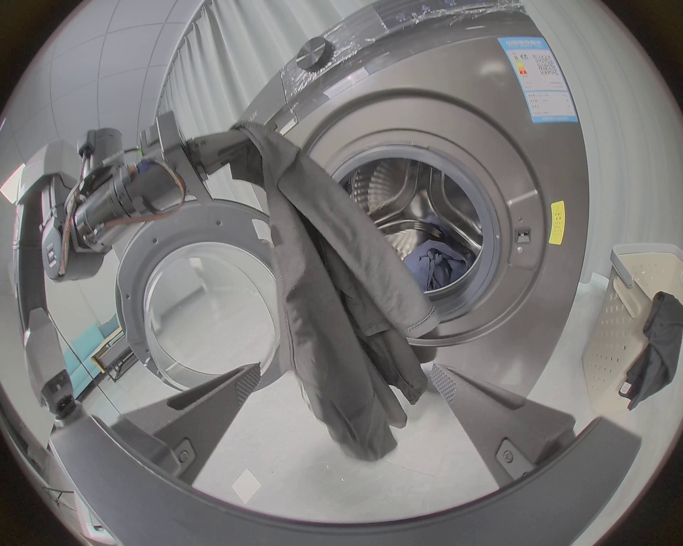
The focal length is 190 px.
Find the distance between point x=348, y=214 and the camera. Roughly is fine. Say it as you would aloud. -> one hundred sixty-one millimetres
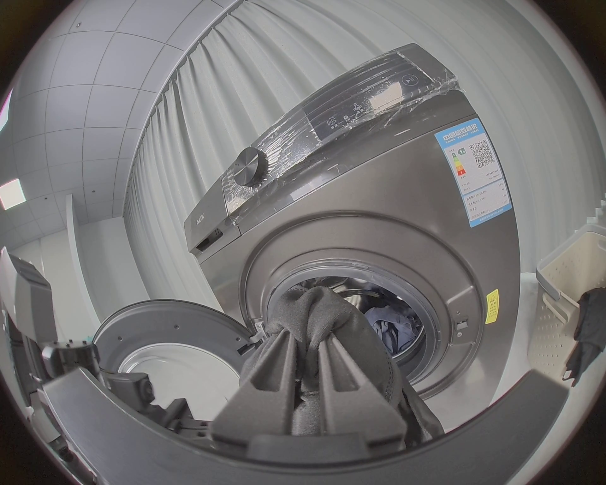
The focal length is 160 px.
Find the distance between point x=236, y=289 and the camera. Roughly is fine. Say it as you would aloud. -> three hundred thirty-five millimetres
